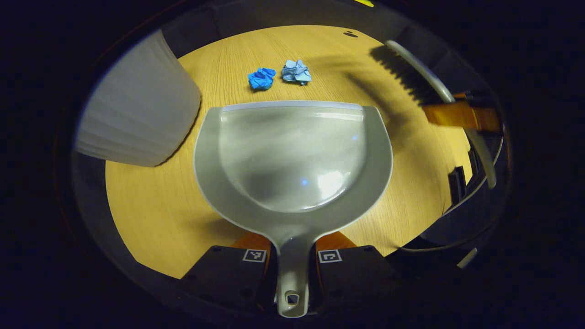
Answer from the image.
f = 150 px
Find the distance between the surface at (285, 240) and the camera. Report lengths in inches. Round it. Answer in JSON.
Answer:
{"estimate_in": 4}
Find the distance between the surface at (256, 156) and the camera. Report lengths in inches. Round it. Answer in JSON.
Answer:
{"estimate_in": 6}
How far away does the dustpan located at (292, 155) sit from the point where this was shot in inches? Round it. Answer in JSON.
Answer:
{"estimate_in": 6}
Which is farther out, the surface at (342, 253) or the surface at (256, 210)? Answer in JSON.
Answer:
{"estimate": "surface at (256, 210)"}
distance the dustpan located at (292, 155) and the surface at (256, 210)
Report lengths in inches. Round it. Answer in JSON.
Answer:
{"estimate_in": 3}
Work out how far the surface at (192, 219) is from the camera's viewpoint. Report lengths in inches. Round it. Answer in JSON.
Answer:
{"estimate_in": 7}
Camera distance of the surface at (378, 114) in inches? Round it. Answer in JSON.
Answer:
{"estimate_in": 5}
